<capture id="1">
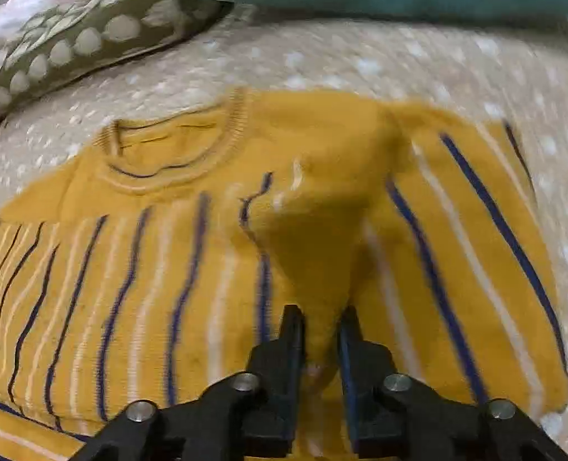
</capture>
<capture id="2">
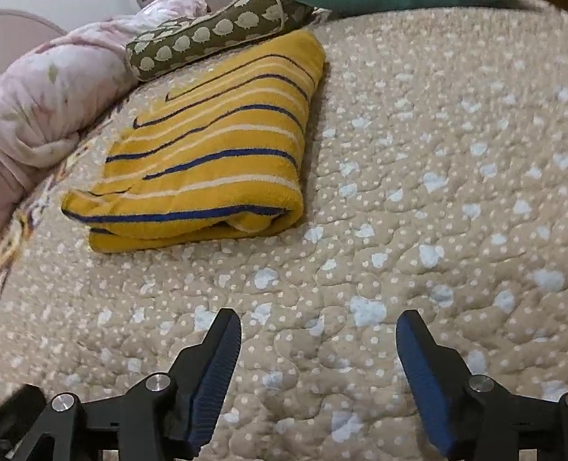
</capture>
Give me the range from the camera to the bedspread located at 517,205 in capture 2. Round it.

0.17 meters.

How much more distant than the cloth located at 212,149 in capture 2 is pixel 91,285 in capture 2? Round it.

Looks like 0.04 meters.

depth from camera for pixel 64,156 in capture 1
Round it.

Around 0.26 meters.

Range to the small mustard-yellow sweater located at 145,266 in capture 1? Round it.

I'd say 0.15 meters.

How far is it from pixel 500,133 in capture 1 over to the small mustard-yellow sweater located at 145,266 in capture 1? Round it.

Just about 0.19 meters.

